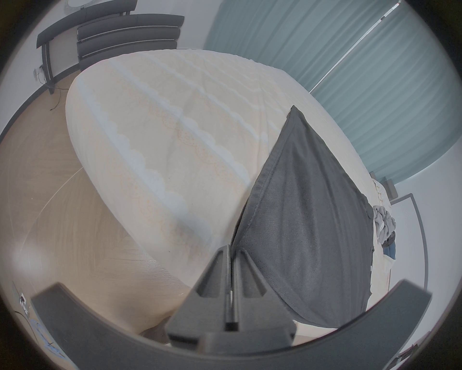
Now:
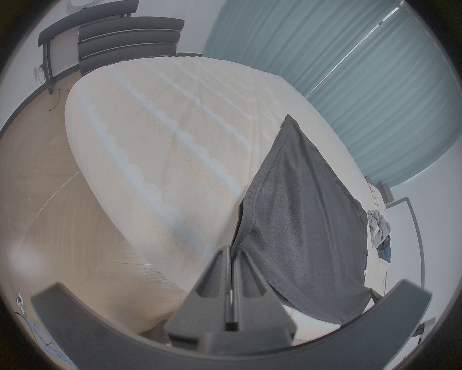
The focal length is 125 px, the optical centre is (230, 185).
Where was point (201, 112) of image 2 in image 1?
[205, 100]
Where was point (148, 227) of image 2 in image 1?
[150, 217]
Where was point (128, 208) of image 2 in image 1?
[128, 197]
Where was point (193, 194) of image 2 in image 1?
[199, 180]
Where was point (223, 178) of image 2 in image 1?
[230, 165]
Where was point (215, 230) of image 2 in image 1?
[224, 220]
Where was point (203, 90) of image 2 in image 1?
[207, 79]
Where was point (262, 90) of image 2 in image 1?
[266, 82]
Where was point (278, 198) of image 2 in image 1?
[288, 188]
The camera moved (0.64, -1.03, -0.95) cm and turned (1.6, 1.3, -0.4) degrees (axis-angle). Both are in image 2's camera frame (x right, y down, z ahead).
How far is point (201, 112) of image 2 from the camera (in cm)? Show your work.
Match in image 1: (205, 100)
Lens distortion: too large to triangulate
Estimated depth ≈ 18.1 cm
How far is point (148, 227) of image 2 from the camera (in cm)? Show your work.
Match in image 1: (150, 217)
Lens distortion: too large to triangulate
Estimated depth ≈ 10.1 cm
